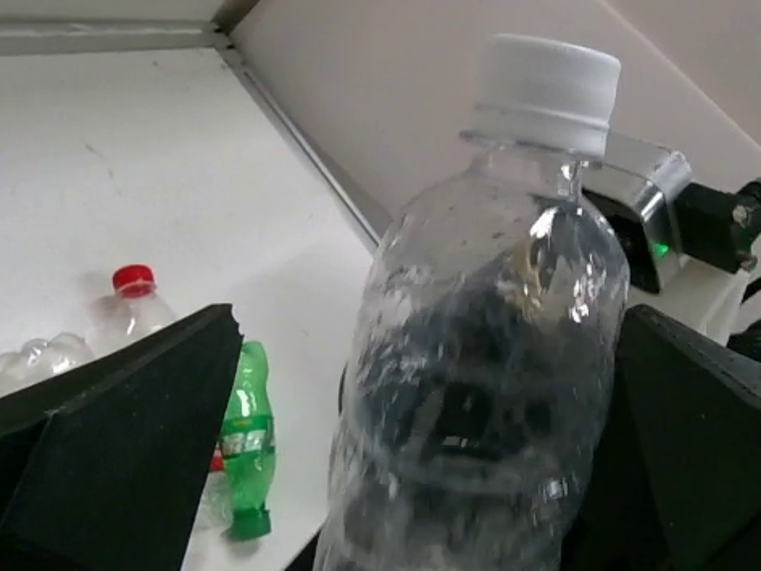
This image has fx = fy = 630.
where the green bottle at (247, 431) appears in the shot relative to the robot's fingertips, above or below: below
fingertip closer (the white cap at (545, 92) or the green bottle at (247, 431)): white cap
